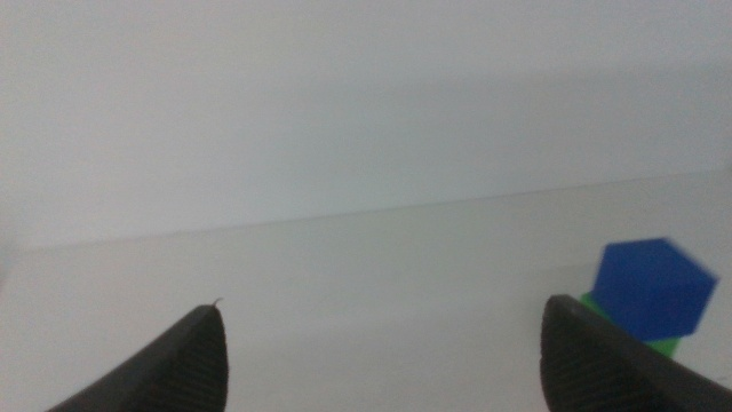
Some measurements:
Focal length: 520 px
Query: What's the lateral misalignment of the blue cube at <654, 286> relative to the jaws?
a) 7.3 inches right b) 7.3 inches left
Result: a) 7.3 inches right
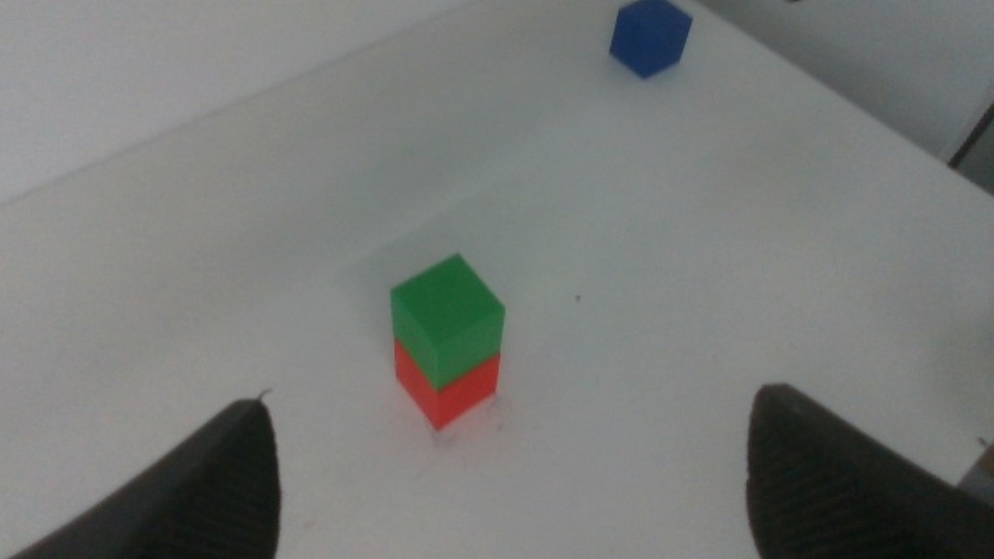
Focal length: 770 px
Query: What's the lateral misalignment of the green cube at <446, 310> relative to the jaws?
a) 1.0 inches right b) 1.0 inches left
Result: b) 1.0 inches left
